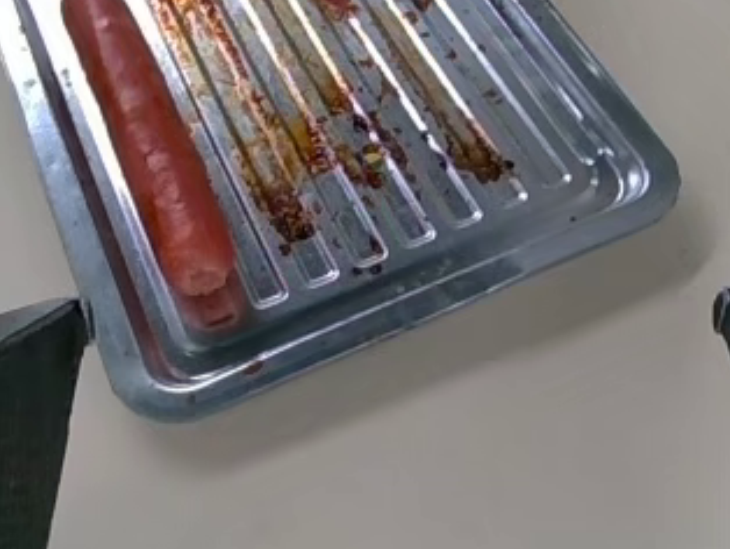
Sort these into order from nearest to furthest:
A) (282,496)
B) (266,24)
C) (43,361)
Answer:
(43,361), (282,496), (266,24)

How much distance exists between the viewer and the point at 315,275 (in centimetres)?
21.0

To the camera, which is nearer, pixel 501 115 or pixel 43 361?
pixel 43 361

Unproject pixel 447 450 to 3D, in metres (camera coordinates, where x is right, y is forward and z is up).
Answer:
(0.017, 0.189, -0.036)

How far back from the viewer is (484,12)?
0.251m

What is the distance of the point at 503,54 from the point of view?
243 mm

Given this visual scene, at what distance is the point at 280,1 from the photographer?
0.256m

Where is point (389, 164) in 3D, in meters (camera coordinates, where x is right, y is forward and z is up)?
(0.006, 0.228, 0.028)

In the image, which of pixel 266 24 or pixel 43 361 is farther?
pixel 266 24

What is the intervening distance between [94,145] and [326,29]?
72 mm

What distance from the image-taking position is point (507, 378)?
7.75 inches

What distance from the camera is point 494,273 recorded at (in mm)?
207

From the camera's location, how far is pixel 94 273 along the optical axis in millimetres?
203

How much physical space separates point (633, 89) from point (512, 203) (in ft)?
0.171

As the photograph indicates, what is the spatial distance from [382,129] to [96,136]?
0.071m

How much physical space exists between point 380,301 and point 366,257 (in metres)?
0.013

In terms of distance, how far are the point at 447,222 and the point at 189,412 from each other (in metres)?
0.075

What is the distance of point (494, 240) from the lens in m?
0.213

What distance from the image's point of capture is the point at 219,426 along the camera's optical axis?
0.628ft

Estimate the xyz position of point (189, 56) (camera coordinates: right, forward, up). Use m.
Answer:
(-0.047, 0.245, 0.058)

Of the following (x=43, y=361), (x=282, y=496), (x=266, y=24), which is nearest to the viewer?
(x=43, y=361)

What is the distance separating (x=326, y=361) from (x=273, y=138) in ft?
0.217
